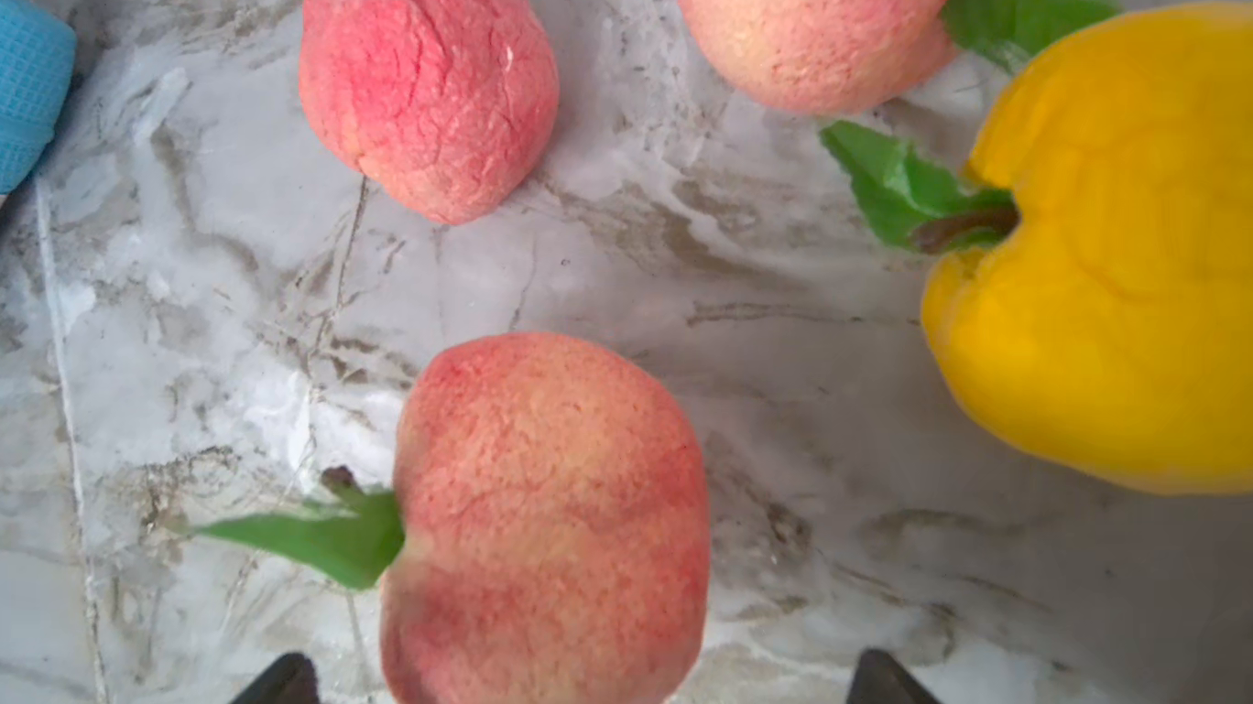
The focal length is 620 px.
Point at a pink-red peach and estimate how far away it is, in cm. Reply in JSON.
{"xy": [545, 579], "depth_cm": 9.3}
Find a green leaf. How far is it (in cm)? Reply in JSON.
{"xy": [1021, 0], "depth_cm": 10.9}
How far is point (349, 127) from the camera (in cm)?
13.2
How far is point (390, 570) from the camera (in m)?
0.102
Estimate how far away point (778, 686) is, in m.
0.143
